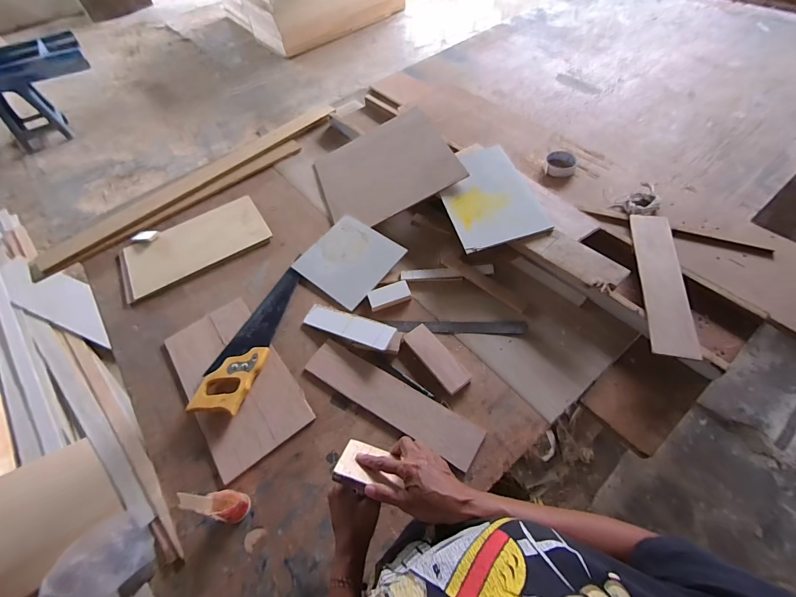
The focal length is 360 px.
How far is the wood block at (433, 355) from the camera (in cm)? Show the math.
Endpoints: (412, 329), (463, 388)
Real size ≈ 15.0 cm
Size in the image = sqrt((463 - 412)^2 + (388 - 329)^2) = 78 px
Distance from the camera = focal length * real size / size in the image = 360 * 15.0 / 78 = 69.2 cm
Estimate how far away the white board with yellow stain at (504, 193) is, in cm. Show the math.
Endpoints: (469, 148), (511, 241)
Real size ≈ 24.6 cm
Size in the image = sqrt((511 - 469)^2 + (241 - 148)^2) = 102 px
Distance from the camera = focal length * real size / size in the image = 360 * 24.6 / 102 = 86.8 cm
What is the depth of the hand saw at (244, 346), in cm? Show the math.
Endpoints: (291, 267), (210, 411)
Real size ≈ 34.9 cm
Size in the image = sqrt((291 - 210)^2 + (411 - 267)^2) = 165 px
Distance from the camera = focal length * real size / size in the image = 360 * 34.9 / 165 = 76.1 cm
